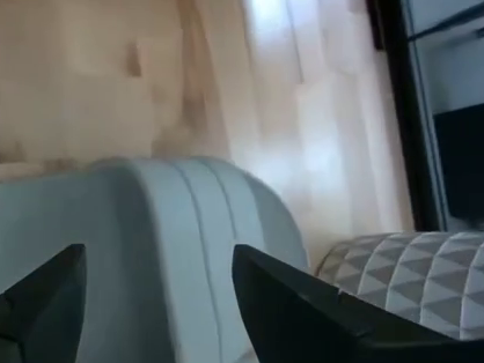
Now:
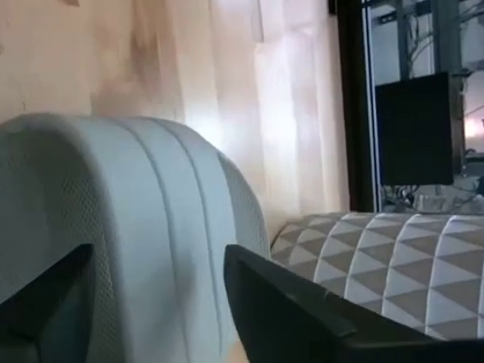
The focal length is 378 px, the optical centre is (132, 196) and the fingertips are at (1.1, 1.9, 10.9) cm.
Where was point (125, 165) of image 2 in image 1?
[171, 194]
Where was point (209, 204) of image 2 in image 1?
[237, 216]
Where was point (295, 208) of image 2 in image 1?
[346, 230]
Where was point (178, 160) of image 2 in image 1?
[212, 188]
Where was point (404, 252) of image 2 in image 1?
[442, 265]
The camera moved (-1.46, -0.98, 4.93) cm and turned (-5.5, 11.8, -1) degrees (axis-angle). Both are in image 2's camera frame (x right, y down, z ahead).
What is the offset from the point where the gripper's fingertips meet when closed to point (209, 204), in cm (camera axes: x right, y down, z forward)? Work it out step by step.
Same point in image 1: (237, 216)
Lens distortion: small
With the camera's turn undone = (237, 216) rotated by (5.5, -11.8, 1) degrees = (156, 181)
Disparity in x = 156 - 209 = -53 px
Pixels from centre = 156 - 132 = 24 px
Depth = (focal length * move right - pixels from centre * move ahead) / disparity = (378 * (-1.46) - 24 * 4.93) / (-53) = (-551.88 - 118.32) / (-53) = -670.2 / (-53) = 12.6 cm
Right of the camera = (x - centre x) * depth / focal length = (209 - 132) * 12.6 / 378 = 2.6 cm
Down from the camera = (y - centre y) * depth / focal length = (204 - 196) * 12.6 / 378 = 0.3 cm
Offset = (right, down, depth) - fingertips = (2.6, 0.3, 12.6) - (1.1, 1.9, 10.9) = (1.5, -1.6, 1.7) cm
Would the fingertips close on that exact spot? no
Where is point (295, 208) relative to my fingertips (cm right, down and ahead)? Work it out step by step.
Same point in image 1: (346, 230)
Lens distortion: small
With the camera's turn undone = (346, 230) rotated by (5.5, -11.8, 1) degrees = (252, 195)
Disparity in x = 252 - 295 = -43 px
Pixels from centre = 252 - 132 = 120 px
Depth = (focal length * move right - pixels from centre * move ahead) / disparity = (378 * (-1.46) - 120 * 4.93) / (-43) = (-551.88 - 591.6) / (-43) = -1143.48 / (-43) = 26.6 cm
Right of the camera = (x - centre x) * depth / focal length = (295 - 132) * 26.6 / 378 = 11.5 cm
Down from the camera = (y - centre y) * depth / focal length = (208 - 196) * 26.6 / 378 = 0.8 cm
Offset = (right, down, depth) - fingertips = (11.5, 0.8, 26.6) - (1.1, 1.9, 10.9) = (10.4, -1.1, 15.7) cm
Would the fingertips close on that exact spot? no
